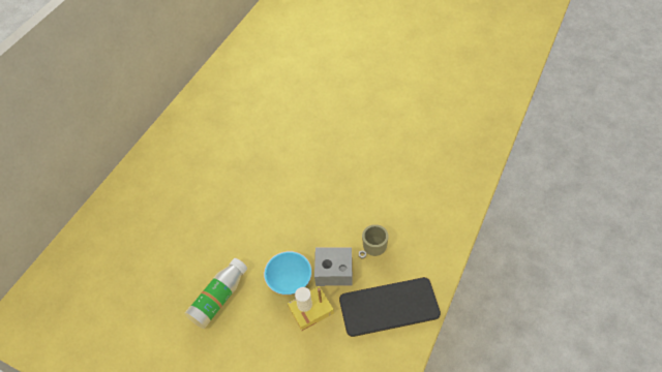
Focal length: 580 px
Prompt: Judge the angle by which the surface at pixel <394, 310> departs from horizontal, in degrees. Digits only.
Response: 0

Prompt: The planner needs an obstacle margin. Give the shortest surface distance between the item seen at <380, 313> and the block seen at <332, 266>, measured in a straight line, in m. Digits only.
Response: 0.013

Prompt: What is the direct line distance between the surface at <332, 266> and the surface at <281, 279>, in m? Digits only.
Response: 0.096

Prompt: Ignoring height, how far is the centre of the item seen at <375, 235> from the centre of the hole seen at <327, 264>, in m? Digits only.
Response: 0.101

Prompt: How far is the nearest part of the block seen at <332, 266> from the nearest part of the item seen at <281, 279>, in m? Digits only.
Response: 0.006

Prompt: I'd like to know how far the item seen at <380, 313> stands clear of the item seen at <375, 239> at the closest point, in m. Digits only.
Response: 0.060

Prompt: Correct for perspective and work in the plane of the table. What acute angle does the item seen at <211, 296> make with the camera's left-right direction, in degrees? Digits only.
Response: 57

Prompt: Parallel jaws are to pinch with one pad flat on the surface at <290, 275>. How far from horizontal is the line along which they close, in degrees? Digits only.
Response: 90

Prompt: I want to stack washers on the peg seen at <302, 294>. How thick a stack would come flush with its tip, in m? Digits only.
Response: 0.041

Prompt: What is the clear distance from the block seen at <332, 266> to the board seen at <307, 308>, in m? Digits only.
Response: 0.008

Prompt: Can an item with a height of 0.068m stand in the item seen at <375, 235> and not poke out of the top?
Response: nope

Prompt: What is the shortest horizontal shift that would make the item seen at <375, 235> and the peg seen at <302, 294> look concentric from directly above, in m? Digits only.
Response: 0.172

